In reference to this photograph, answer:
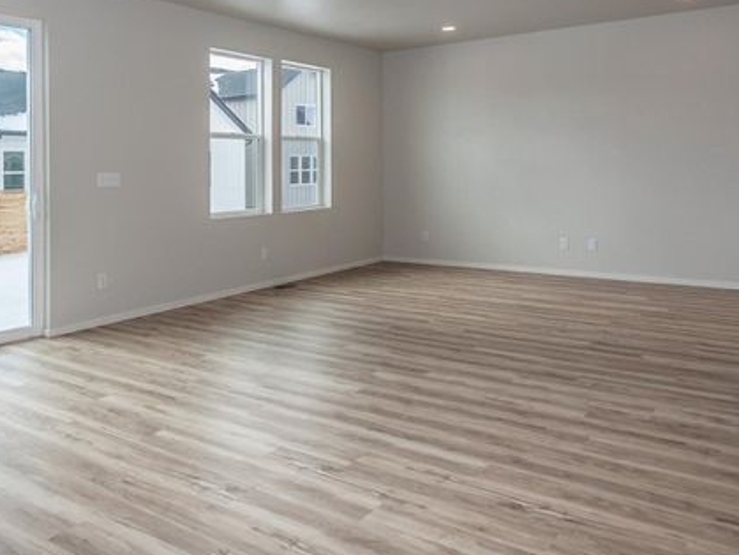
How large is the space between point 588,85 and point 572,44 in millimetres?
450

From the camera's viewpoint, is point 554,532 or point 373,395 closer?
point 554,532

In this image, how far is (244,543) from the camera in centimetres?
233

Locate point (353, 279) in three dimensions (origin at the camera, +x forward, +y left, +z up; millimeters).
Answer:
(7457, 177, 5)

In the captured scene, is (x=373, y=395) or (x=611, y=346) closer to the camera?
(x=373, y=395)

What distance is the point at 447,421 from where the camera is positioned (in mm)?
3399

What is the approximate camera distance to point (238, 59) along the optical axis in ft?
21.5

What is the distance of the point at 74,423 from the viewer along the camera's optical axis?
3332 millimetres

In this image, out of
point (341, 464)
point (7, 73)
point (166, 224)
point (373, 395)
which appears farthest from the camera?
point (166, 224)

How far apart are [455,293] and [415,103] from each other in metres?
2.74

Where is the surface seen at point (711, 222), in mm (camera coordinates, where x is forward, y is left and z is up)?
(6787, -3142, 533)

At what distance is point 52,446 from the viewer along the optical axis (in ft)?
10.1

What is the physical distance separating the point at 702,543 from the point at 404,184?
21.4 ft

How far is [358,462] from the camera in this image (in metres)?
2.95

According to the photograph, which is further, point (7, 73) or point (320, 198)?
point (320, 198)

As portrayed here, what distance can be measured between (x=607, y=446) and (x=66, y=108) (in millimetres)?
4085

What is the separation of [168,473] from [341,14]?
4.69m

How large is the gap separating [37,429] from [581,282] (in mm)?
5304

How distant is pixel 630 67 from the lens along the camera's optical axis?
6904 millimetres

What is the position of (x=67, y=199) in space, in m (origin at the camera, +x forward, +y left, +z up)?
(5.02, 2.18, 0.56)

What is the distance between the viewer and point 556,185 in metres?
7.51

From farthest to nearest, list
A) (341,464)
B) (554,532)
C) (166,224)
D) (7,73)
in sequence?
1. (166,224)
2. (7,73)
3. (341,464)
4. (554,532)

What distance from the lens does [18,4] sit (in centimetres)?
454
